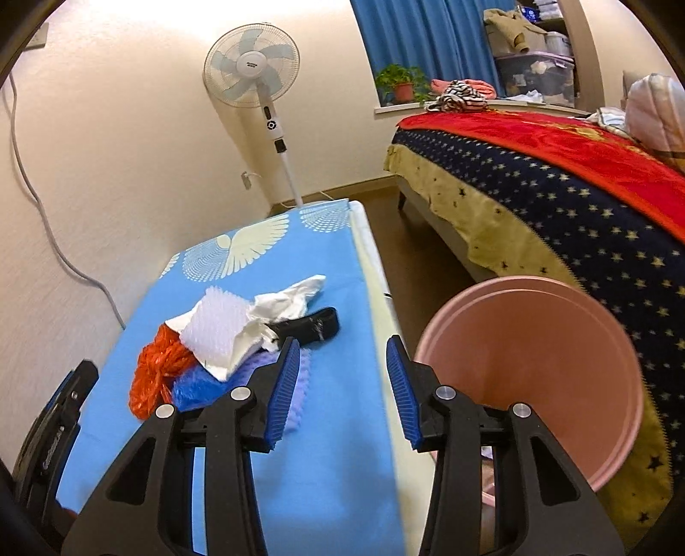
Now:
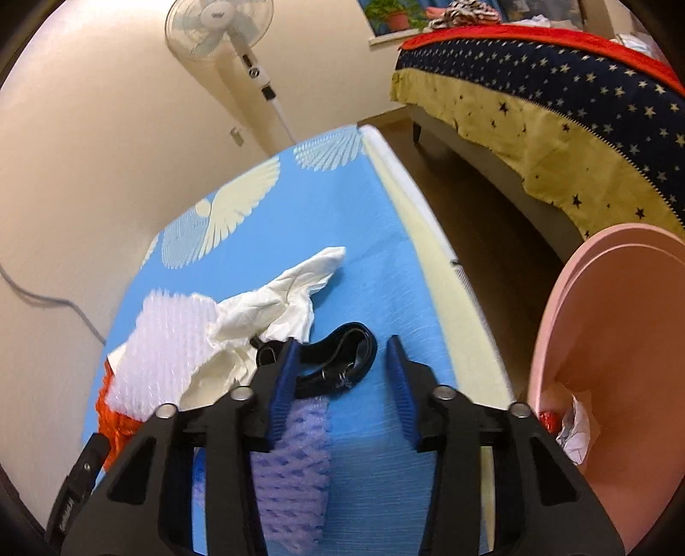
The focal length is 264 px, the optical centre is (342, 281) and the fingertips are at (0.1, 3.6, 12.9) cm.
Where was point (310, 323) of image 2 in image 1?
[303, 311]
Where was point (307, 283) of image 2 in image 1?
[304, 292]
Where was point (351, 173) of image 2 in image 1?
[338, 237]
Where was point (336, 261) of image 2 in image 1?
[320, 282]
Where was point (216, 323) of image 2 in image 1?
[254, 305]
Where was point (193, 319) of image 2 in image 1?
[237, 303]
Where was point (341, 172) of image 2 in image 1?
[331, 235]
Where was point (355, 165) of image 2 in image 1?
[341, 232]
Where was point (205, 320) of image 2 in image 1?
[245, 306]
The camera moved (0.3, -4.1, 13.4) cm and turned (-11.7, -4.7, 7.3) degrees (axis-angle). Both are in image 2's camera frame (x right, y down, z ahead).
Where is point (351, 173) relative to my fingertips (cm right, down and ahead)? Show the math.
In image 1: (338, 237)
Lens distortion: small
With the camera's turn undone = (338, 237) rotated by (11.7, 4.7, -7.3) degrees = (351, 178)
Shift in y = 178 - 173 = 5 px, too small to triangulate
Depth by eye ~ 24.1 cm
Right of the camera ~ 0.9 cm
Down from the camera ~ -10.4 cm
Offset = (right, down, depth) - fingertips = (0.9, -10.4, 24.1) - (0.1, 3.6, 12.9) = (0.8, -14.0, 11.2) cm
Between the fingers? no
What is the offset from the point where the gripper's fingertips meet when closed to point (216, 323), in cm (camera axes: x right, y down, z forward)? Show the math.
In image 1: (254, 305)
Lens distortion: too large to triangulate
Depth by eye ~ 13.6 cm
Right of the camera ~ -7.1 cm
Down from the camera ~ 2.4 cm
Offset = (right, down, depth) - fingertips = (-7.1, 2.4, 13.6) - (0.1, 3.6, 12.9) = (-7.2, -1.2, 0.7) cm
Between the fingers? no
